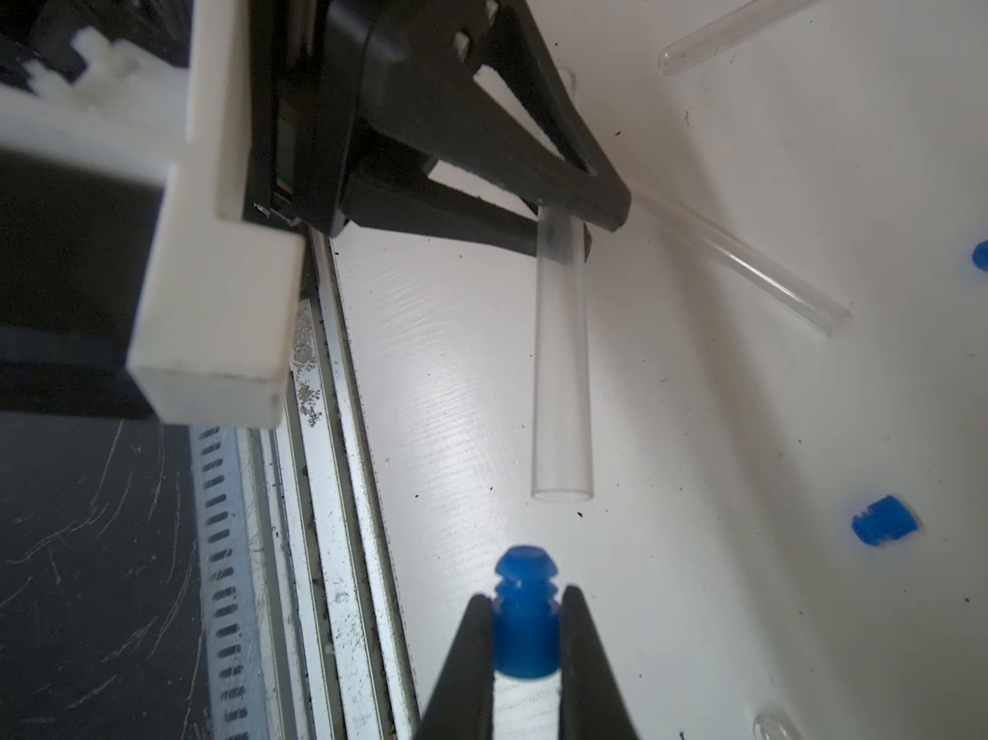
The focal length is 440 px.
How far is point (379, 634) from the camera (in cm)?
24.9
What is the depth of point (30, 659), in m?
0.30
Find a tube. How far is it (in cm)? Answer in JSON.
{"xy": [731, 26], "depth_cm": 27.7}
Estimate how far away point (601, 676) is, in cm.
7.1
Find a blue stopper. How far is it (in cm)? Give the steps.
Location: (523, 606)
Opposite edges: (493, 612), (558, 612)
Apparent size = 558 - 493 = 65 px
Real size ≈ 1.3 cm
Depth = focal length * real size / apparent size = 440 * 1.3 / 65 = 8.8 cm
